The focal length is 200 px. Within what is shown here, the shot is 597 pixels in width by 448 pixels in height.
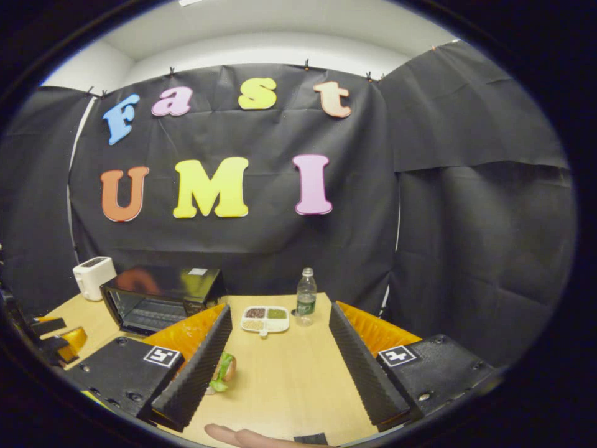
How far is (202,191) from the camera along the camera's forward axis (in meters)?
0.793

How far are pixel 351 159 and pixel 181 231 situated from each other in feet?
2.934

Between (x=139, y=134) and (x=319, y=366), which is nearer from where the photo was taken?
(x=319, y=366)

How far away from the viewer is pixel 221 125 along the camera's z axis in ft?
2.527

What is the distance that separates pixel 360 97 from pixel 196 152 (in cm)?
94.2

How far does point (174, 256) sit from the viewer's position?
2.583 ft

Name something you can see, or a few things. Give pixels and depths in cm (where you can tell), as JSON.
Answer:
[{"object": "sandwich", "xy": [223, 370], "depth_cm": 25.8}, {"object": "water bottle", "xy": [305, 297]}, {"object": "oven", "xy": [160, 298]}]

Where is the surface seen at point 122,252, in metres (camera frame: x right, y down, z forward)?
(-0.881, 0.160, 0.707)

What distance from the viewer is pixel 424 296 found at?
732 mm

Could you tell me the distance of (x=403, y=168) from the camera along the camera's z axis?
2.878 feet

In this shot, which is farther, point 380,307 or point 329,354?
point 380,307

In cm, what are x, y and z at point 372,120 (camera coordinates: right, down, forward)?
(42.9, -64.1, 91.1)

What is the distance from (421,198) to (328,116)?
25.23 inches

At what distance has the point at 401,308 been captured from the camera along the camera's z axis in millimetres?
865

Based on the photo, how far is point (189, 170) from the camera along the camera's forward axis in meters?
0.758

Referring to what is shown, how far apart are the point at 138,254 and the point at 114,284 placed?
435 mm

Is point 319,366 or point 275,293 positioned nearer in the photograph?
point 319,366

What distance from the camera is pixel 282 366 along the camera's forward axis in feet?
1.256
